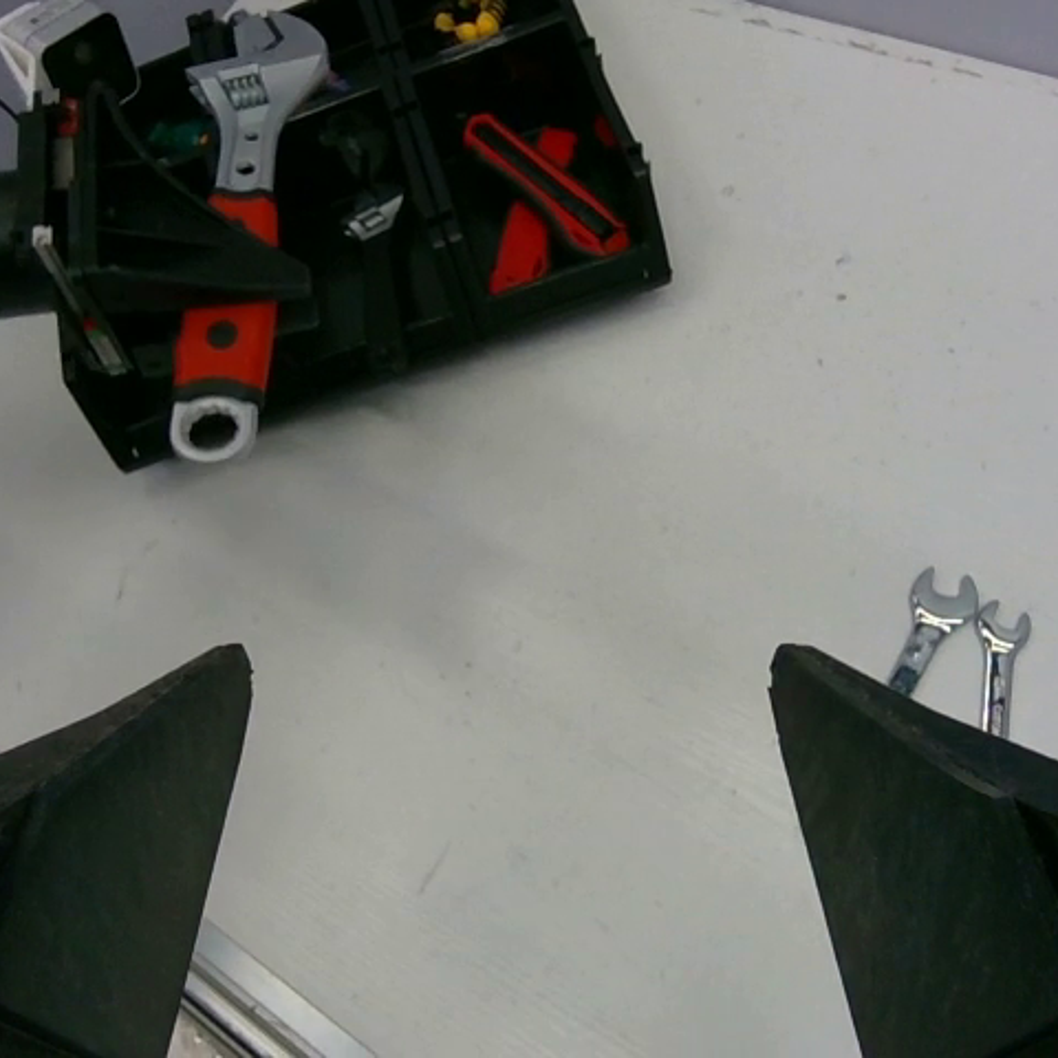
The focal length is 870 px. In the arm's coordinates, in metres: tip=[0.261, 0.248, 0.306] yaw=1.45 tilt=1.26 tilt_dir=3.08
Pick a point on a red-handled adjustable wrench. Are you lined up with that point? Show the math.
Red-handled adjustable wrench: at (250, 89)
Spot straight below the gripper: (634, 830)
Gap right in the image: about -0.138 m
Gap up in the image: about 0.306 m
Image right, in the arm's axes = (cos(yaw), sin(yaw)) = (cos(1.45), sin(1.45)) = (0.121, 0.993)
Image up, in the arm's axes = (-sin(yaw), cos(yaw)) = (-0.993, 0.121)
Move = gap right * image right + gap up * image up = -0.138 * (0.121, 0.993) + 0.306 * (-0.993, 0.121) = (-0.321, -0.100) m
Target = tip + move = (0.261, 0.248) + (-0.321, -0.100) = (-0.060, 0.148) m
Length of the move = sqrt((-0.321)^2 + (-0.100)^2) = 0.336 m
Lined up (within 0.02 m)? 0.336 >= 0.02, so no
